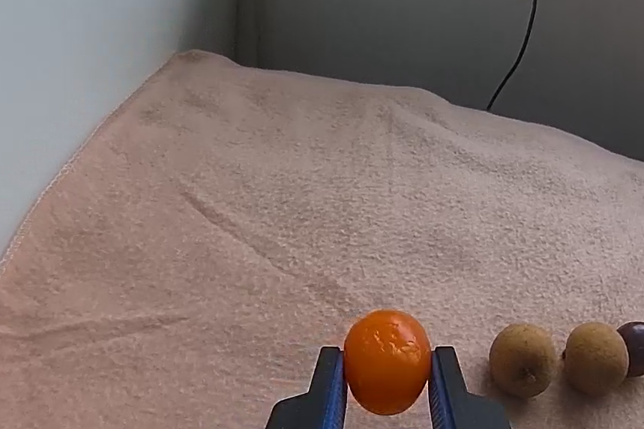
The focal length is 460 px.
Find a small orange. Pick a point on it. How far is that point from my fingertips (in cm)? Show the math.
Where the fingertips would meet: pixel (387, 362), depth ≈ 13.1 cm
Small orange: pixel (386, 351), depth ≈ 11.0 cm
Ahead = object depth − fingertip depth = 11.0 − 13.1 = -2.1 cm
Right of the fingertips ≈ 0.0 cm
Down from the fingertips ≈ -0.8 cm
Total distance = √(ahead² + right² + down²) = √((-2.1)² + 0.0² + (-0.8)²) = 2.2 cm
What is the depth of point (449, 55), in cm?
41.1
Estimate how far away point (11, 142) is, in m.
0.14
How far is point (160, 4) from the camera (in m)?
0.24
